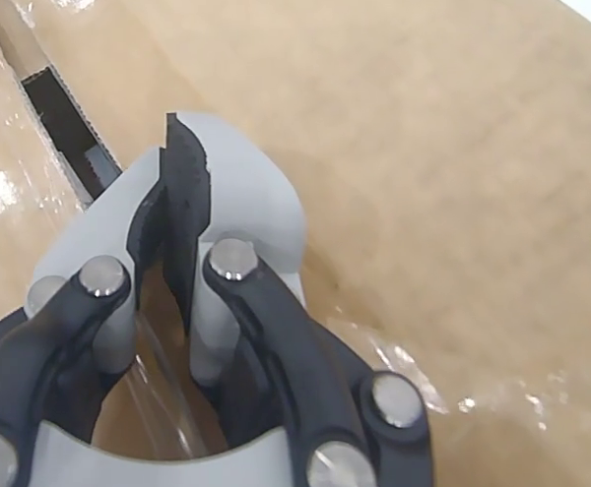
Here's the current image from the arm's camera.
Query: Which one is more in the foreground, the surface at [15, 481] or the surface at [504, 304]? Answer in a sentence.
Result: Comparing the surface at [15, 481] and the surface at [504, 304], the smaller distance from the camera belongs to the surface at [15, 481].
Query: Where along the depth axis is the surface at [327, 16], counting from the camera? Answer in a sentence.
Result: The surface at [327, 16] lies at roughly 12.7 centimetres from the camera.
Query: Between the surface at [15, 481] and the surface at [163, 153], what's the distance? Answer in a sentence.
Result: The vector from the surface at [15, 481] to the surface at [163, 153] has a length of 7.4 centimetres.
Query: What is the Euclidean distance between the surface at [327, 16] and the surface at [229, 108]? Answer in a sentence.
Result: The 3D distance between the surface at [327, 16] and the surface at [229, 108] comes to 3.8 centimetres.
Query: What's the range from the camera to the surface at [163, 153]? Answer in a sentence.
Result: The camera is separated from the surface at [163, 153] by 10.9 centimetres.
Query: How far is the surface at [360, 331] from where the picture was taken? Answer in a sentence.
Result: The image puts the surface at [360, 331] at a depth of 11.5 centimetres.
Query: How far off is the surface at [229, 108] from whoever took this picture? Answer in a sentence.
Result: Along the camera's viewing axis, the surface at [229, 108] is 12.6 centimetres out.
